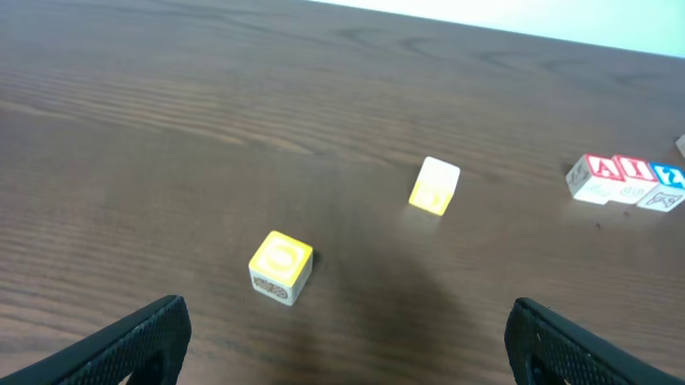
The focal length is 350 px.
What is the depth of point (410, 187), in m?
0.30
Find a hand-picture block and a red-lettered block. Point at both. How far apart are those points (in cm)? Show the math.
Hand-picture block: pixel (661, 199), depth ≈ 31.0 cm
Red-lettered block: pixel (595, 181), depth ≈ 29.9 cm
Gap across the image ≈ 6.9 cm
Depth gap = 31.0 - 29.9 = 1.1 cm
Distance = √(gap across the image² + depth gap²) = √(6.9² + 1.1²) = 7.0 cm
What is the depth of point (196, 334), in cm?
20.7
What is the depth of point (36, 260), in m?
0.22
